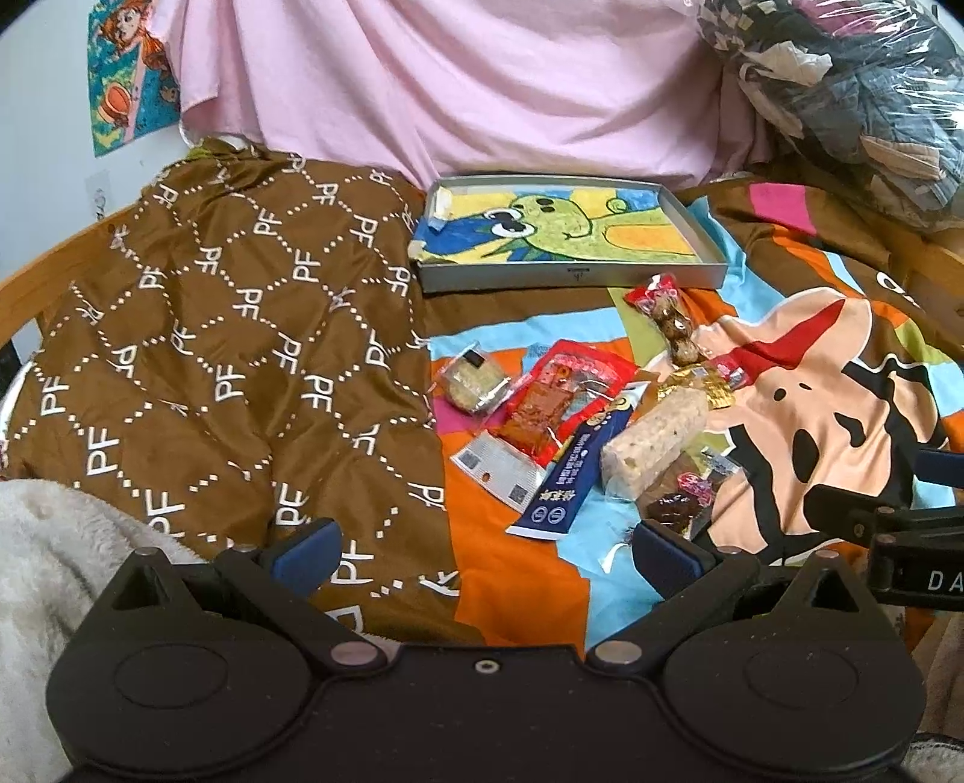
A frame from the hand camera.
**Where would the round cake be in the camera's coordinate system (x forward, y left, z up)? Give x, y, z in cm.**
(36.5, 1.1, 2.9)

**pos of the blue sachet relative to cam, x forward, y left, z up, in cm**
(29.2, -5.8, -4.0)

